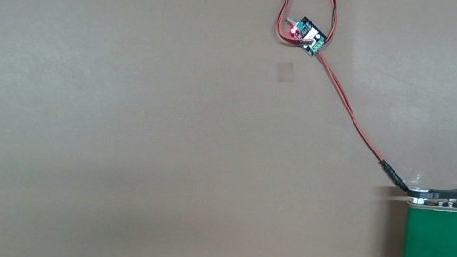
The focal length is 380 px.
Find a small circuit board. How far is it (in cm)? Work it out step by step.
Position in the image: (304, 29)
Endpoints: (295, 23), (320, 48)
Size in pixels = sqrt((320 - 295)^2 + (48 - 23)^2) = 35 px
Actual size ≈ 5.2 cm
Distance = focal length * actual size / size in pixels = 380 * 5.2 / 35 = 56.5 cm
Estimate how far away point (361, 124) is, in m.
0.576
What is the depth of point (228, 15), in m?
0.559
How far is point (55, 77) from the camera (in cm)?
56.2
